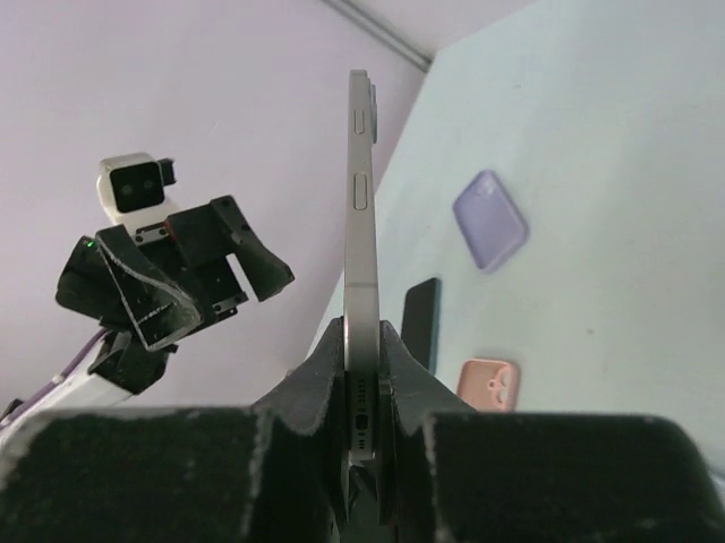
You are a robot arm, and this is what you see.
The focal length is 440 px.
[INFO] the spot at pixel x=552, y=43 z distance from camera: 59 cm
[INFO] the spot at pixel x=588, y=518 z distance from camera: 3 cm
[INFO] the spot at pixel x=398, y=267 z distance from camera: 73 cm
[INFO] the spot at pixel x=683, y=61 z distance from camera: 41 cm
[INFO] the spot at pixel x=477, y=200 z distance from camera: 60 cm
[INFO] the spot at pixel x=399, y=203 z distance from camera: 81 cm
